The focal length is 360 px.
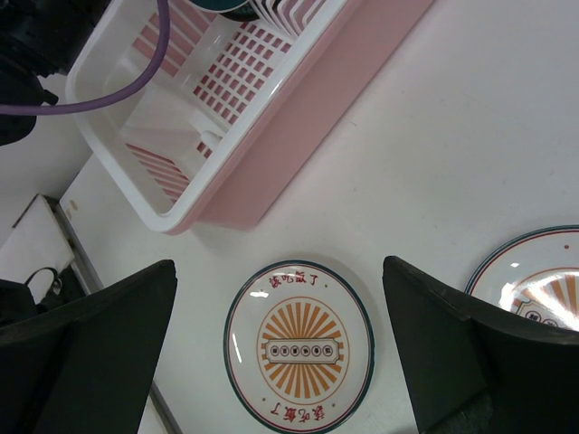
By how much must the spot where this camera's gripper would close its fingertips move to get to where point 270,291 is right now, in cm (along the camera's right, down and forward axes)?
(-2.0, 6.5, 26.8)

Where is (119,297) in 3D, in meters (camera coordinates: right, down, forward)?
(-0.048, 0.022, 0.100)

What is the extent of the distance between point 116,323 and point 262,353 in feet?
1.091

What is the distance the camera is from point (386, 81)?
1.362 feet

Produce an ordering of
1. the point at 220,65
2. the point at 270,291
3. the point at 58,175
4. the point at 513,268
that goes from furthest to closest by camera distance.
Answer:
the point at 58,175
the point at 220,65
the point at 270,291
the point at 513,268

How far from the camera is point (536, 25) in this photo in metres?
0.355

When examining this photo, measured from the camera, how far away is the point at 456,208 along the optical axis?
13.82 inches

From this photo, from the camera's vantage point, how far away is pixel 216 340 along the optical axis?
0.445m

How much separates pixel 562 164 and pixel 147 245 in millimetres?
518

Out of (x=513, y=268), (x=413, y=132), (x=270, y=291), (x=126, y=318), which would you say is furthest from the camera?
(x=270, y=291)

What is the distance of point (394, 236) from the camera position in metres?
0.372

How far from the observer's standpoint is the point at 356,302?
361 mm

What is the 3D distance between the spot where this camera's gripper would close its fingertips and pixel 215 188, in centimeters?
18.6

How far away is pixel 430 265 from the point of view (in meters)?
0.350

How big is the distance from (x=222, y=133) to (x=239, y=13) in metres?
0.172

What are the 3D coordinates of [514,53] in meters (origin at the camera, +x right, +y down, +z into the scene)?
(0.226, -0.168, 0.359)

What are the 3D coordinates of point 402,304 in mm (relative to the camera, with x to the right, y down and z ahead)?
(38, 29, 124)

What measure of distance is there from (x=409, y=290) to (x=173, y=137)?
44.5 cm

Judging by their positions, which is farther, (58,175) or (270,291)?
(58,175)

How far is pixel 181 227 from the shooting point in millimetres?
320

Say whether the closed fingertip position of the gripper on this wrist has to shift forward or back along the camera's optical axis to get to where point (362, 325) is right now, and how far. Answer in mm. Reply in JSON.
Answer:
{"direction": "forward", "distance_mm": 209}

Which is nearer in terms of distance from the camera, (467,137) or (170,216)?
(170,216)

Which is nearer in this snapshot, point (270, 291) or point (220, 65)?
point (270, 291)

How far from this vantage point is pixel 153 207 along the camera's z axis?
1.092 ft

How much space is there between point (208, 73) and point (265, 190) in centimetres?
24.7

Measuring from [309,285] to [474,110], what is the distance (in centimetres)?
25.1

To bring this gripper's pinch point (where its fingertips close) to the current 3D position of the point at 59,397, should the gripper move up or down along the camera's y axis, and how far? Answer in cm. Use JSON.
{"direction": "down", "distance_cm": 1.8}
